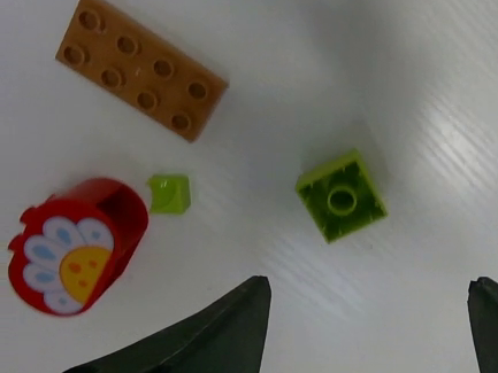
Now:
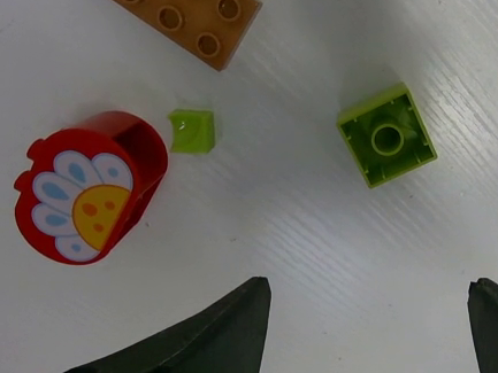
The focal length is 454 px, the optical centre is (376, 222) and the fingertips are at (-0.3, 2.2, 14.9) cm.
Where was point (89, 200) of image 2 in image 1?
[74, 259]
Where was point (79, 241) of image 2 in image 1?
[66, 296]
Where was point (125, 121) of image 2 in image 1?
[108, 188]
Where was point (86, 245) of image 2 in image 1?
[72, 298]
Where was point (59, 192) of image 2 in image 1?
[47, 253]
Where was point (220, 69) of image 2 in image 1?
[191, 141]
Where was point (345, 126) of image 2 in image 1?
[303, 191]
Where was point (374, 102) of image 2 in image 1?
[329, 168]
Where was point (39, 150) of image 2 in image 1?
[31, 217]
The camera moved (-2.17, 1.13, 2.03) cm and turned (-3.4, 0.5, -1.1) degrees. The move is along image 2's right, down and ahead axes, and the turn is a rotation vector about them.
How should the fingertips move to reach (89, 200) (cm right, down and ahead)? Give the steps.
In image 1: (74, 259)
Lens distortion: small, but the parallax is too slight for a reliable depth
Depth by eye ≈ 17.8 cm
Right of the camera ≈ -11.4 cm
Down from the camera ≈ -0.9 cm
Offset = (right, down, depth) - fingertips = (-11.4, -0.9, 17.8) - (-0.3, 2.2, 14.9) = (-11.1, -3.1, 2.9) cm
Between the fingers? no
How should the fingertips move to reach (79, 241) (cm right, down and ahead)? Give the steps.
In image 1: (66, 296)
Lens distortion: small
Without the rotation = (66, 296) rotated by (3.4, -0.5, 1.1) degrees = (61, 263)
Shift in y = 263 - 241 = 22 px
Pixels from centre = 263 - 222 = 41 px
Depth = (focal length × move down - pixels from centre × move ahead) / shift = (454 × 1.13 - 41 × 2.03) / 22 = (513.02 - 83.23) / 22 = 429.79 / 22 = 19.5 cm
Right of the camera = (x - centre x) × depth / focal length = (79 - 376) × 19.5 / 454 = -12.8 cm
Down from the camera = (y - centre y) × depth / focal length = (241 - 222) × 19.5 / 454 = 0.8 cm
Offset = (right, down, depth) - fingertips = (-12.8, 0.8, 19.5) - (-0.3, 2.2, 14.9) = (-12.5, -1.4, 4.6) cm
Between the fingers? no
